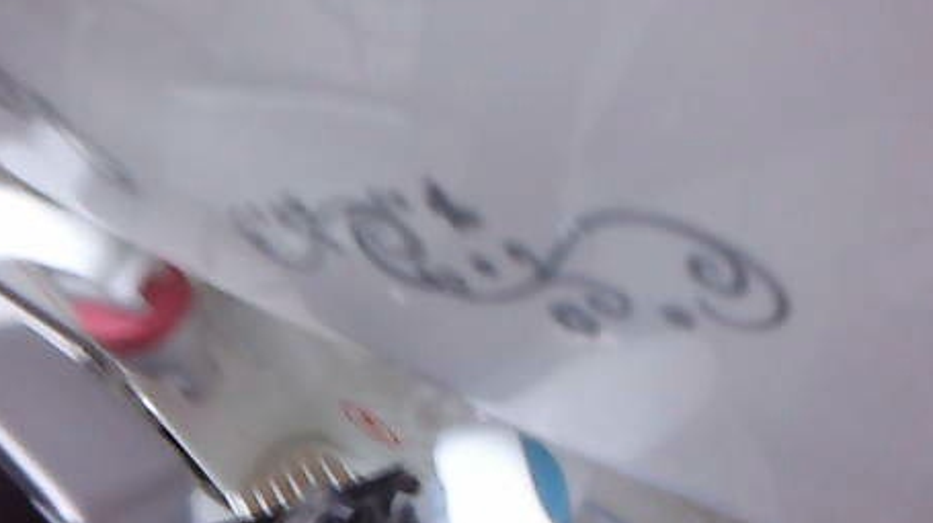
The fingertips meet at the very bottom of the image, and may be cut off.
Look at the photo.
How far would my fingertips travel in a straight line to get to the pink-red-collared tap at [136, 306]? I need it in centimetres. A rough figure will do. 13 centimetres
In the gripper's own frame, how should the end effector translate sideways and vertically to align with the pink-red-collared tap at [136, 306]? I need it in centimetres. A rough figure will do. 7 centimetres to the left, then 6 centimetres down
